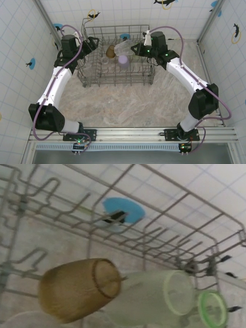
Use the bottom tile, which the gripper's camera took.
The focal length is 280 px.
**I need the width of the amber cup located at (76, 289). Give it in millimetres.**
Best guess: 65 millimetres.

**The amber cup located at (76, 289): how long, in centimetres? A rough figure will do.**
It measures roughly 10 centimetres.

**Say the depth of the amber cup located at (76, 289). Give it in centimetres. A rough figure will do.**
32 centimetres, roughly.

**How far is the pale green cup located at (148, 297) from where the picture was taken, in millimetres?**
The depth is 352 millimetres.

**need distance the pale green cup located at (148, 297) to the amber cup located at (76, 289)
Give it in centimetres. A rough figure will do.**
That's roughly 9 centimetres.

